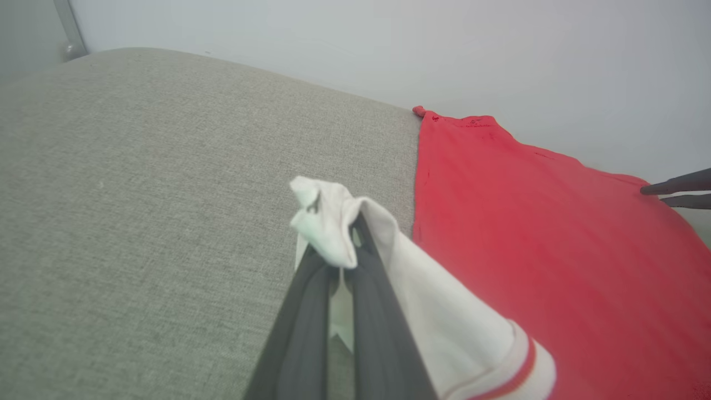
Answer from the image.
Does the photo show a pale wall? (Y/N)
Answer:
Y
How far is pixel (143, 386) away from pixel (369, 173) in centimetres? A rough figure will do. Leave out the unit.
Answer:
18
